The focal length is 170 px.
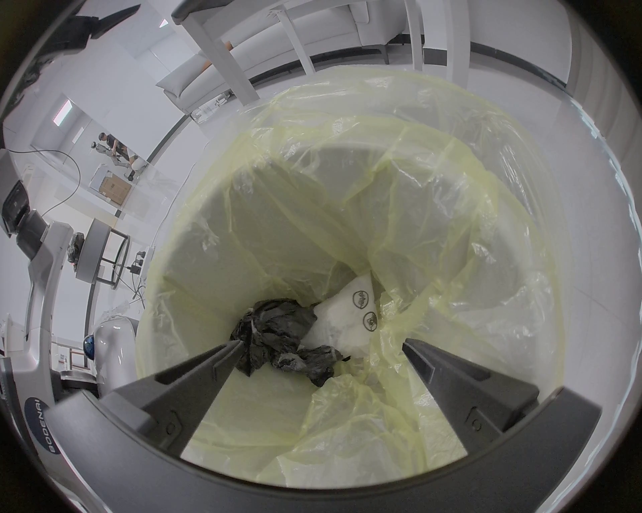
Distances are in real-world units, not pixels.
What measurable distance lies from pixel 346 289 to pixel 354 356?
0.081 metres

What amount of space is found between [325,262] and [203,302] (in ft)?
0.406

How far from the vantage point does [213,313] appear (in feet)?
0.470

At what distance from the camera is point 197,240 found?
113 mm

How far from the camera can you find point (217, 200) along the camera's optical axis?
10.8cm

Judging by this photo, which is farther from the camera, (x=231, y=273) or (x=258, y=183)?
(x=231, y=273)

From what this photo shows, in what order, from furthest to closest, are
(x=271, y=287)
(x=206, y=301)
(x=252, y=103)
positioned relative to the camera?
(x=252, y=103)
(x=271, y=287)
(x=206, y=301)

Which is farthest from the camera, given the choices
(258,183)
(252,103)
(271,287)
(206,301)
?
(252,103)

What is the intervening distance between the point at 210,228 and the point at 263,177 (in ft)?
0.181

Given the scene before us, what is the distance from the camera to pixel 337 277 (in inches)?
8.05

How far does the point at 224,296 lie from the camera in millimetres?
148

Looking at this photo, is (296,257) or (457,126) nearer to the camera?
(296,257)

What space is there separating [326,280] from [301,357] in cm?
9.2

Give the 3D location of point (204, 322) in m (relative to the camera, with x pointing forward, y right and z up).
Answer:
(0.131, -0.103, -0.058)

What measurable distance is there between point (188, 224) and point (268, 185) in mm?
67

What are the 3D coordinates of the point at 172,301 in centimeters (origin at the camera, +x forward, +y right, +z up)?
(10.7, -11.5, -3.4)

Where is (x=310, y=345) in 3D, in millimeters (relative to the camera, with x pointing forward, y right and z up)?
(187, -12, -102)

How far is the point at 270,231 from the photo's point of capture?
0.452 feet

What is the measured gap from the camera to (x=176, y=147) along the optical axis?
4.219 ft

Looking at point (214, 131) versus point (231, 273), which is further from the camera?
point (214, 131)

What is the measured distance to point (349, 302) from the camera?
0.201 m

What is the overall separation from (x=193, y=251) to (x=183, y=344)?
0.237ft

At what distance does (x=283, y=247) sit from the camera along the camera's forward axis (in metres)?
0.153
